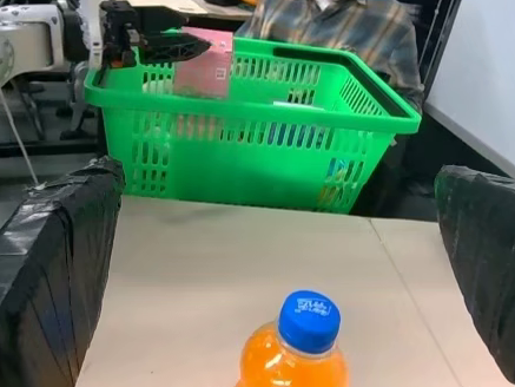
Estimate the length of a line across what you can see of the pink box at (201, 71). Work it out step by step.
Physical size ≈ 8.0 cm
Edges: (199, 96), (207, 29)
Size in the image = √((207 − 199)² + (96 − 29)²) = 67 px
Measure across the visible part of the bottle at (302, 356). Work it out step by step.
Physical size ≈ 5.3 cm
Edges: (242, 356), (342, 356)
Size in the image = 342 − 242 = 100 px
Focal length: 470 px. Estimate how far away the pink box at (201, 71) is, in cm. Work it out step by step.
Depth = focal length × physical size / size in the image = 470 × 8.0 / 67 = 56.1 cm
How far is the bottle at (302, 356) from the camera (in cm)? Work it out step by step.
Depth = focal length × physical size / size in the image = 470 × 5.3 / 100 = 24.9 cm
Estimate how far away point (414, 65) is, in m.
1.118
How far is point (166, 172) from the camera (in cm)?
59.8
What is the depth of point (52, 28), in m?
0.434
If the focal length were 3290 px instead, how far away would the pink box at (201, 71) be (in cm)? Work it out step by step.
Depth = focal length × physical size / size in the image = 3290 × 8.0 / 67 = 392.8 cm
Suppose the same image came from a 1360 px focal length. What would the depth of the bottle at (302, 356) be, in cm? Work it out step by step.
Depth = focal length × physical size / size in the image = 1360 × 5.3 / 100 = 72.1 cm
